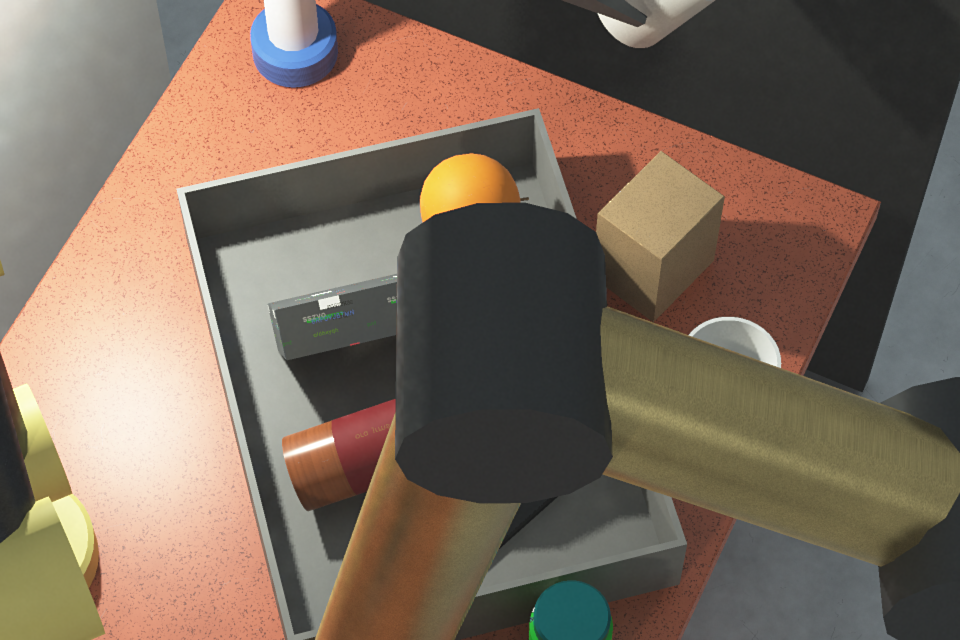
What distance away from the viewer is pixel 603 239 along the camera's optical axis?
191.9 centimetres

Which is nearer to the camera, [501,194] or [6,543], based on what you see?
[6,543]

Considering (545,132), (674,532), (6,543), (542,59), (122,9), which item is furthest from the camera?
(542,59)

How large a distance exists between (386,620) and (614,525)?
1.697ft

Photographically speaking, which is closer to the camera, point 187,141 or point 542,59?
point 187,141

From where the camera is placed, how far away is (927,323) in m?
2.723

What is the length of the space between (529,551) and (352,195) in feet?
1.131

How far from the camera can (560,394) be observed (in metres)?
1.117

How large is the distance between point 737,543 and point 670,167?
0.775m

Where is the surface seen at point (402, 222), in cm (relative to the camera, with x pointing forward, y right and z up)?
(200.2, -6.4, 8.0)

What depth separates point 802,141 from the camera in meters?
2.341

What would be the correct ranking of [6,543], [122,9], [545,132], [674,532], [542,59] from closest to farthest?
1. [6,543]
2. [674,532]
3. [545,132]
4. [122,9]
5. [542,59]

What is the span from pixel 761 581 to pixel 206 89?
0.869 m

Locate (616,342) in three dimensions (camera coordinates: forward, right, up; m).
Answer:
(1.160, 0.065, -0.011)

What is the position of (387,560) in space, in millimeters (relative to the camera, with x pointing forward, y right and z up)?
(1319, -50, -131)

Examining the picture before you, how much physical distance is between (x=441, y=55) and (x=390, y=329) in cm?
32.7

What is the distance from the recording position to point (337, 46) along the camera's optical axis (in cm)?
208.0

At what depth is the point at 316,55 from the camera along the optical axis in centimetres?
204.5

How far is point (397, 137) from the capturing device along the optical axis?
6.715ft

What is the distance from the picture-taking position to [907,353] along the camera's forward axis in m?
2.704

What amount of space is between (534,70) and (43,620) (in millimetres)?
882

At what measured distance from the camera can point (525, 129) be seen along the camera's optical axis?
1.983 meters

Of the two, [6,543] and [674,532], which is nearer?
[6,543]
